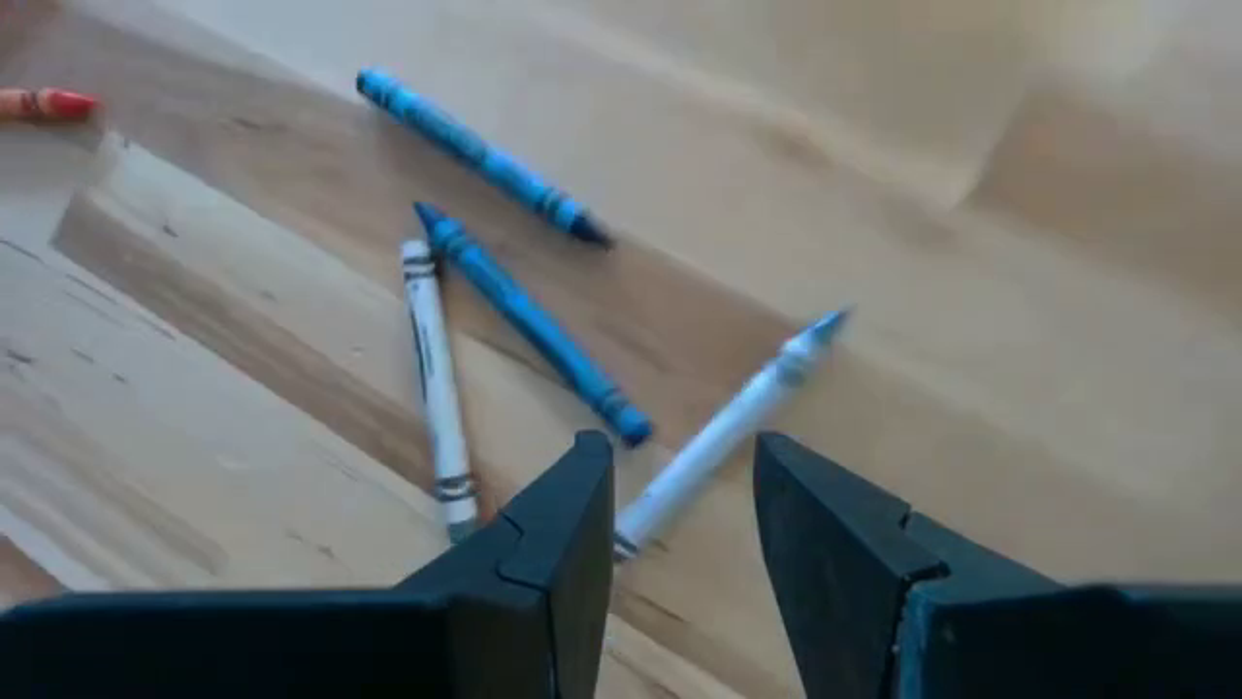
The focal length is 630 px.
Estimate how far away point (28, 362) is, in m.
0.20
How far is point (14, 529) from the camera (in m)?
0.20
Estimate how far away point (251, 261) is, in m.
0.19
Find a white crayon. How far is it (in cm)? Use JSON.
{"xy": [680, 482], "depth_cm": 15.8}
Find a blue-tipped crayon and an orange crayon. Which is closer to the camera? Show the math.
Blue-tipped crayon: pixel (451, 241), depth ≈ 17.3 cm
Orange crayon: pixel (28, 105), depth ≈ 20.7 cm
Depths: 17.3 < 20.7
Closer to the camera: blue-tipped crayon
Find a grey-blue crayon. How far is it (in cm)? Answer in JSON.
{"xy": [381, 88], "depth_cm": 18.1}
